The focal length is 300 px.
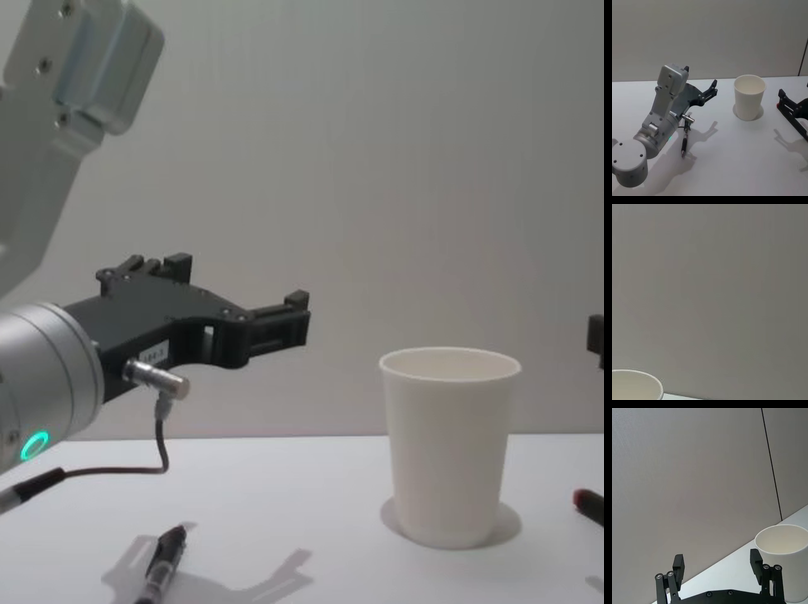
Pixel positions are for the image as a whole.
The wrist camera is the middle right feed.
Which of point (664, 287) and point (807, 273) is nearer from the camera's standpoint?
point (807, 273)

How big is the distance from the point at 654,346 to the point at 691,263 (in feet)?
0.46

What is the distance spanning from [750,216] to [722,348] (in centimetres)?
18.0

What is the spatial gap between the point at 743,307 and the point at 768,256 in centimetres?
7.3

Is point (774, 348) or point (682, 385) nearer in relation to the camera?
point (774, 348)

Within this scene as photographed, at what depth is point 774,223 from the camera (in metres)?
0.37

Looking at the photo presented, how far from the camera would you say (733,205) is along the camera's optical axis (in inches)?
14.73

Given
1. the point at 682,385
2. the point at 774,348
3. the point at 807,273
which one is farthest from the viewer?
the point at 682,385

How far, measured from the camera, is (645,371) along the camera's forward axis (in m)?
0.47

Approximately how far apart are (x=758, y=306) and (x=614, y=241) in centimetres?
21.8

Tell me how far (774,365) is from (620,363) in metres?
0.24

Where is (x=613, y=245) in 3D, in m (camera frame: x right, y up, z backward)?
(-0.137, 0.080, -0.422)

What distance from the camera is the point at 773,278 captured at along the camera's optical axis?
386mm

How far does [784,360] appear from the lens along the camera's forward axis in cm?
41.1

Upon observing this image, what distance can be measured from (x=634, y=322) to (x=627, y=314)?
0.053ft

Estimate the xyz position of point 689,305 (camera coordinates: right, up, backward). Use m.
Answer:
(-0.030, -0.005, -0.421)

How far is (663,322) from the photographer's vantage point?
1.435 ft

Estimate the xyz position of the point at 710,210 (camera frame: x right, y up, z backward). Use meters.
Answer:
(0.000, 0.112, -0.381)

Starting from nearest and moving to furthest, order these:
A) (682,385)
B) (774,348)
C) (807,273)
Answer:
(807,273) → (774,348) → (682,385)

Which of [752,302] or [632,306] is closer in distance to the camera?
[752,302]

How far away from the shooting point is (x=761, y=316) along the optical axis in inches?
15.82

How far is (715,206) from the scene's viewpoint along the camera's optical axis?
1.243 feet

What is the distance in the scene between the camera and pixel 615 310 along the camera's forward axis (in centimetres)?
45.0
